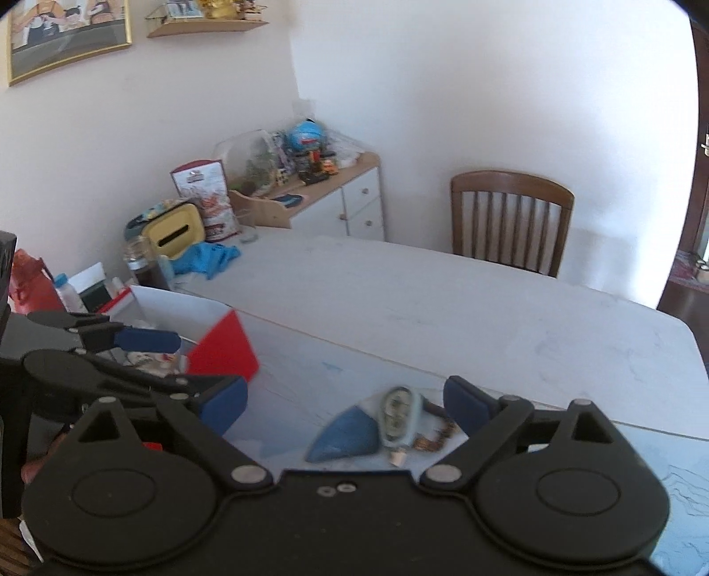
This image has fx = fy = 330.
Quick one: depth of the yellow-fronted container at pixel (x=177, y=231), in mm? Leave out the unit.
747

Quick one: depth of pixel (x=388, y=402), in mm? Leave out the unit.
359

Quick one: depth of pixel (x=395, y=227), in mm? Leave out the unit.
1406

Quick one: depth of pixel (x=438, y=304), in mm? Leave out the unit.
520

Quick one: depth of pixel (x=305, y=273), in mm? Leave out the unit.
654

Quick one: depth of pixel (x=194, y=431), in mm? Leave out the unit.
68

